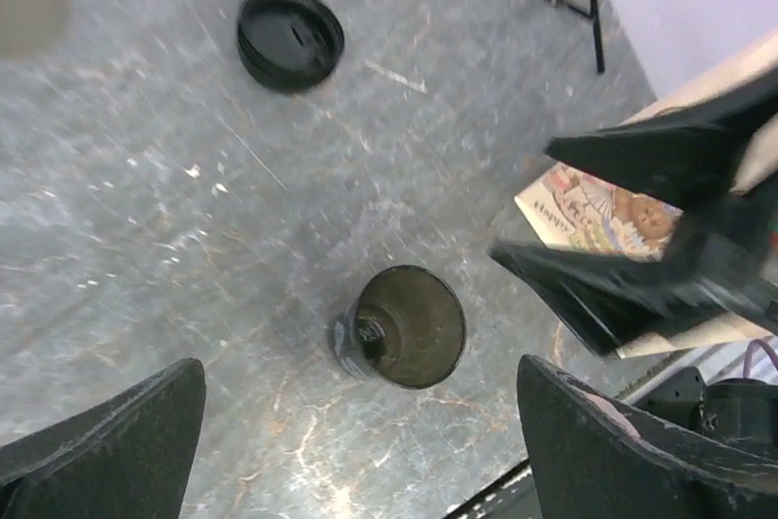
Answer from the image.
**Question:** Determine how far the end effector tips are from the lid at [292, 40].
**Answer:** Looks like 41.1cm.

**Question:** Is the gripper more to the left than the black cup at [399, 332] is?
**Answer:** Yes.

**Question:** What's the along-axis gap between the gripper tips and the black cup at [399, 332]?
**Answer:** 19.6cm or so.

